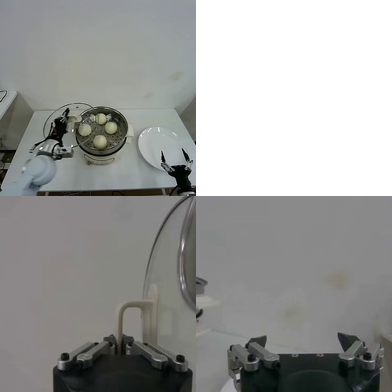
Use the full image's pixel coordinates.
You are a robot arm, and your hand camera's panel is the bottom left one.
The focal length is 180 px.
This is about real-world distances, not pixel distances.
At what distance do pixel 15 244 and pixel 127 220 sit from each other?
1.169ft

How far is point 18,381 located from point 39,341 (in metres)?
0.134

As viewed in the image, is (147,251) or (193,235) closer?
(193,235)

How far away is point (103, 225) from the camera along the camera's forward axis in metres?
0.552

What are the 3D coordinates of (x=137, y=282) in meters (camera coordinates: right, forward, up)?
(0.123, 0.541, 0.037)

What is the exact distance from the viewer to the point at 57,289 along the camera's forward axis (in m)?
0.551

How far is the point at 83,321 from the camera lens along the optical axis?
1.782 feet

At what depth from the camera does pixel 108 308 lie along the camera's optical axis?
0.541 meters

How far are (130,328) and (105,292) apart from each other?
5.39 inches

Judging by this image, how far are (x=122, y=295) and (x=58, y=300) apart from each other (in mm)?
198

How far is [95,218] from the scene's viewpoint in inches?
21.80

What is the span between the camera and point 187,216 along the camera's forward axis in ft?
1.102

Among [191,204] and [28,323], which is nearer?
[191,204]

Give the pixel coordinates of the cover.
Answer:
(174,324)

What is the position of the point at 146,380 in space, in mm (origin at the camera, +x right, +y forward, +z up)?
(36, 126, -64)

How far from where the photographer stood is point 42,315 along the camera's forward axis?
55.0 cm

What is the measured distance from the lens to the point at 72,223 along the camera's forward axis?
1.824 feet
